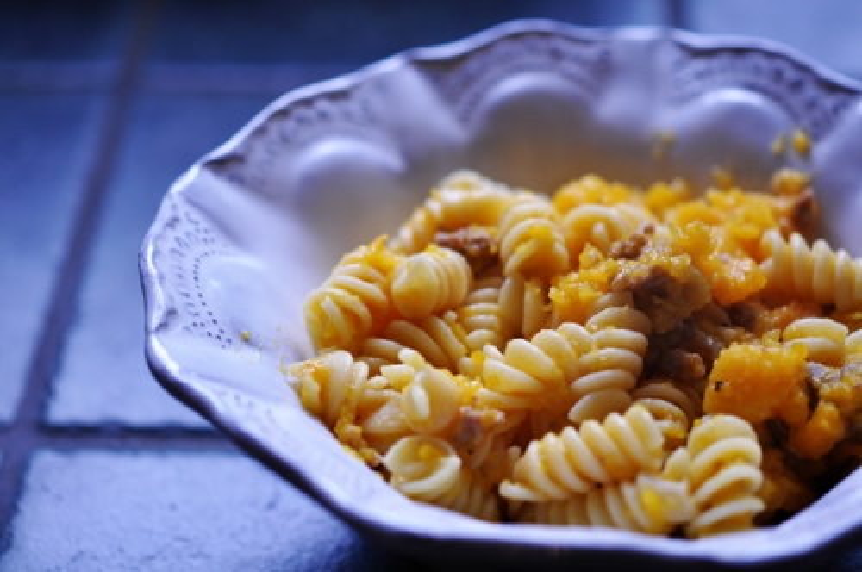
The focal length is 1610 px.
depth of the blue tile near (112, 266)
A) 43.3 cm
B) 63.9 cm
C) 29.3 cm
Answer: A
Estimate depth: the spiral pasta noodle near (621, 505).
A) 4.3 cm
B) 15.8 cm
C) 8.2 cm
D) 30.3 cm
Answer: D
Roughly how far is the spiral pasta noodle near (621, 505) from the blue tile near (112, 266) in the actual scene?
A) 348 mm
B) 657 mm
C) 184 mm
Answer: C
